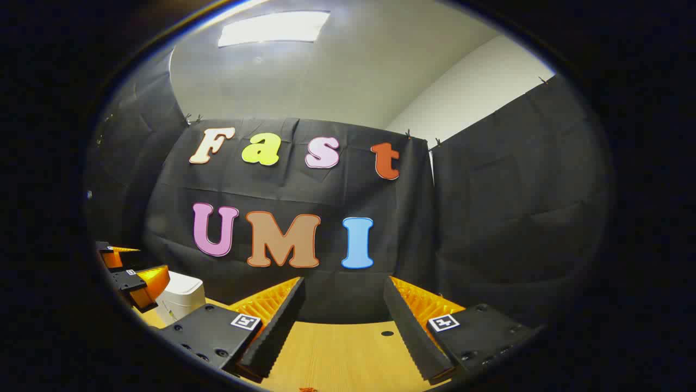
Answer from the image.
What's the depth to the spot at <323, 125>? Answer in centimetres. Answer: The spot at <323, 125> sits about 104.8 centimetres away.
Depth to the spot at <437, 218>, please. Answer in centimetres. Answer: That's 94.0 centimetres.
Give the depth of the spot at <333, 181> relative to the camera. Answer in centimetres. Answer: 85.6 centimetres from the camera.
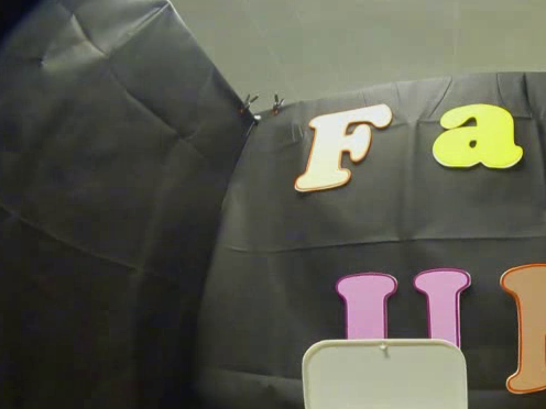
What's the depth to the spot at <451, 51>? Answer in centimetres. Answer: The spot at <451, 51> sits about 182.4 centimetres away.
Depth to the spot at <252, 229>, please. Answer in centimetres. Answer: That's 98.7 centimetres.
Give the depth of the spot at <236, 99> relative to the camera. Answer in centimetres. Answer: 113.4 centimetres from the camera.
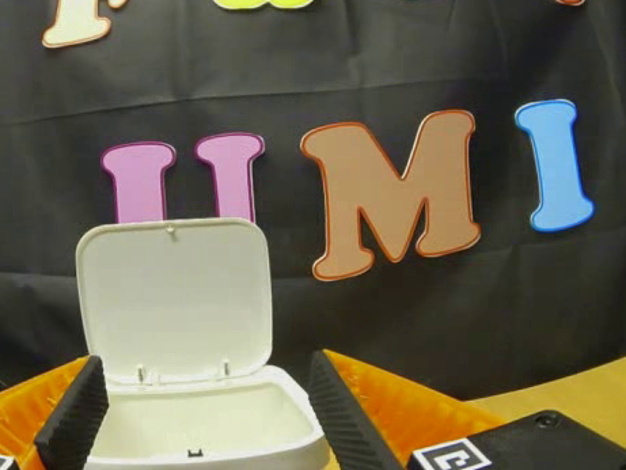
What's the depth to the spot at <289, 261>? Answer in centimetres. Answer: The spot at <289, 261> sits about 76.1 centimetres away.
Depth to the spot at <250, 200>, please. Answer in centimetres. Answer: That's 73.7 centimetres.
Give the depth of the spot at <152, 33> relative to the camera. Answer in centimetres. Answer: 71.4 centimetres from the camera.
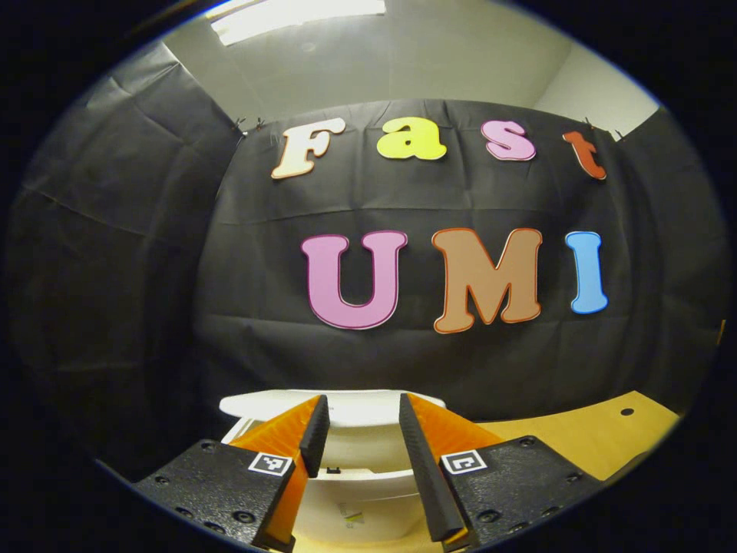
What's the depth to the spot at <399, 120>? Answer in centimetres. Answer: The spot at <399, 120> sits about 71.4 centimetres away.
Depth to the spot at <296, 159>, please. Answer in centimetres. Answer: That's 76.2 centimetres.
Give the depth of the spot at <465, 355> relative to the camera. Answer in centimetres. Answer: 59.3 centimetres from the camera.
